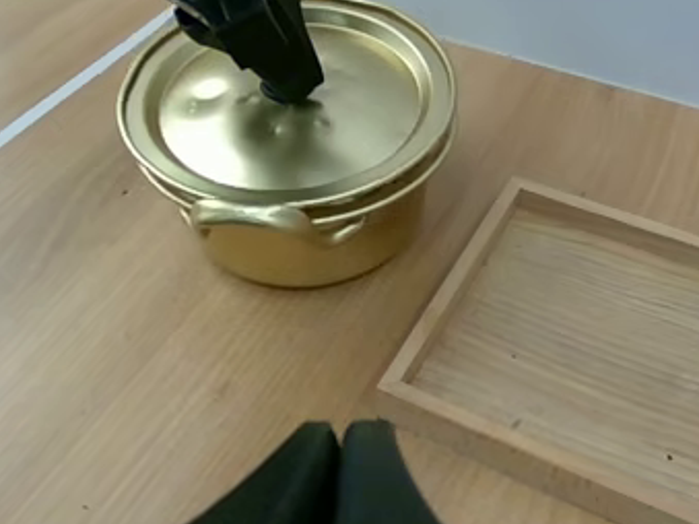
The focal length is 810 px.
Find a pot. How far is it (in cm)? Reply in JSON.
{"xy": [302, 197], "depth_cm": 37.0}
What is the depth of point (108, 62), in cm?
57.6
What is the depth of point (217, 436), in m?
0.366
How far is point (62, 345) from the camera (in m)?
0.401
